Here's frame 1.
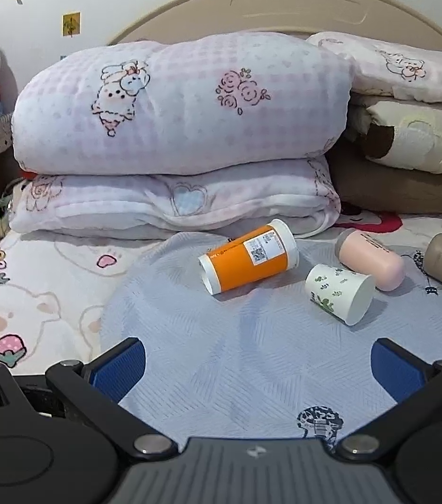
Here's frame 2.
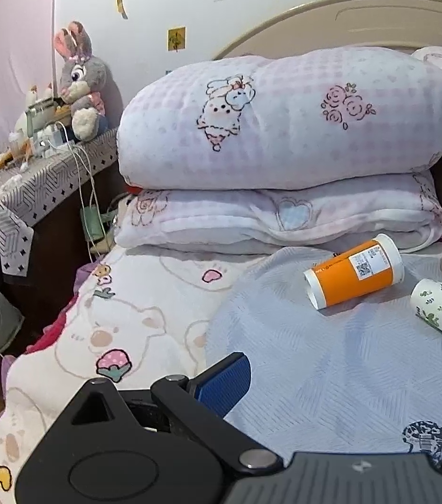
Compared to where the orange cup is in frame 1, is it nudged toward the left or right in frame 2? right
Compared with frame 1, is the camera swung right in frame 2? no
